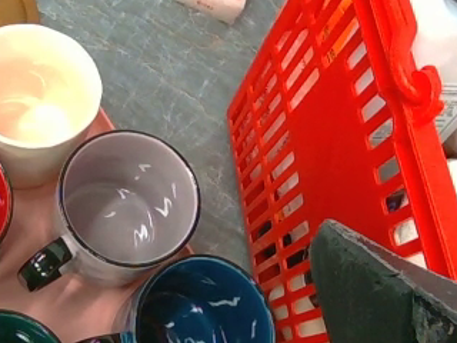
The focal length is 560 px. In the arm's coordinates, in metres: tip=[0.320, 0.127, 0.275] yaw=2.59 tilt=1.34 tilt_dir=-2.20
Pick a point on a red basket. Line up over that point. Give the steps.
Red basket: pixel (334, 109)
Spot straight below the gripper: (56, 334)
Error right in the picture ≈ 0.134 m
Error up in the picture ≈ 0.113 m
Picture right, in the arm's axes = (cos(yaw), sin(yaw)) = (cos(2.59), sin(2.59)) = (-0.852, 0.524)
Picture up, in the arm's axes = (-sin(yaw), cos(yaw)) = (-0.524, -0.852)
Move = error right * picture right + error up * picture up = 0.134 * (-0.852, 0.524) + 0.113 * (-0.524, -0.852) = (-0.173, -0.026) m
Goal = tip + move = (0.320, 0.127) + (-0.173, -0.026) = (0.147, 0.101) m
Length of the move = sqrt((-0.173)^2 + (-0.026)^2) = 0.175 m
Lined up to begin with (within 0.02 m)? 0.175 >= 0.02, so no
